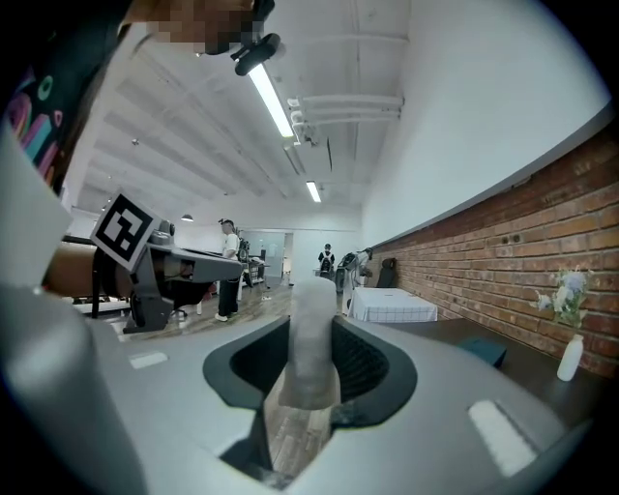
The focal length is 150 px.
Prompt: Taking 100 centimetres as the threshold, is the point at (386, 190) beyond it from the camera?
Response: yes

Prompt: Which would the camera see as farther away: the point at (368, 175) or the point at (238, 207)?
Response: the point at (238, 207)

Prompt: Determine whether the point at (280, 305) is located at a distance greater than 200 centimetres from the camera.
Response: yes

Prompt: Who's farther from the camera here, the point at (428, 150) or the point at (354, 274)?
Response: the point at (354, 274)

Prompt: What distance separates the point at (295, 114) from the camera? Round it. Spell it out.
Response: one hundred thirty-nine centimetres

Prompt: How far is the point at (280, 305) from the point at (238, 207)? Round it. Spell it out.
Response: three hundred eighty-one centimetres

